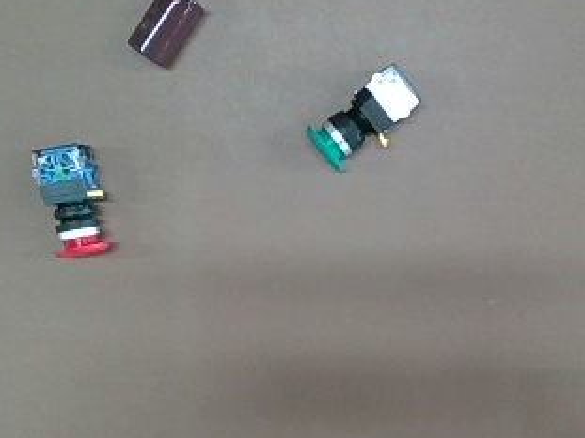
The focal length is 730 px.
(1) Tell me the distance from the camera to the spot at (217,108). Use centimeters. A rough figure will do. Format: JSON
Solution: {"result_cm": 54}
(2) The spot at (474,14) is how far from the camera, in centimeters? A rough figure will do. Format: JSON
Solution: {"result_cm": 52}
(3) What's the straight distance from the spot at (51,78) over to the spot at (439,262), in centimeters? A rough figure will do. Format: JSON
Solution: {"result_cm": 31}
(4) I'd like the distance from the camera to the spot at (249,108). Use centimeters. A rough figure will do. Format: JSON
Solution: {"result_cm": 54}
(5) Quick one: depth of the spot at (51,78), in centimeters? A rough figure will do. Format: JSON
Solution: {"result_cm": 55}
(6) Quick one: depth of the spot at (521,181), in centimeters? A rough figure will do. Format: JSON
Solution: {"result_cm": 53}
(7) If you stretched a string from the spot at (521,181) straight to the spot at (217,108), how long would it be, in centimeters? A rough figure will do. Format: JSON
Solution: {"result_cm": 23}
